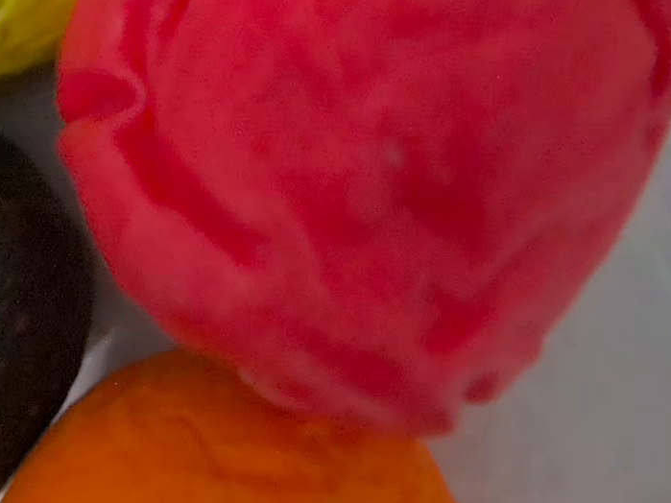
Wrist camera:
Operator: In three-dimensional space, how far apart are the surface at <591, 480> and the surface at <230, 93> (cm)? Answer in JSON.
Robot: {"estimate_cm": 9.6}
Operator: Estimate the camera's range to the surface at <323, 33>. (in cm) Answer in JSON.
Robot: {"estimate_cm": 6.0}
Operator: The surface at <590, 309> — depth (cm)? Answer in JSON.
Robot: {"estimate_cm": 12.0}
Operator: Need the camera-distance difference: the surface at <609, 444> minus the surface at <230, 93>. (in cm) Answer in JSON.
Robot: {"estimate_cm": 6.2}
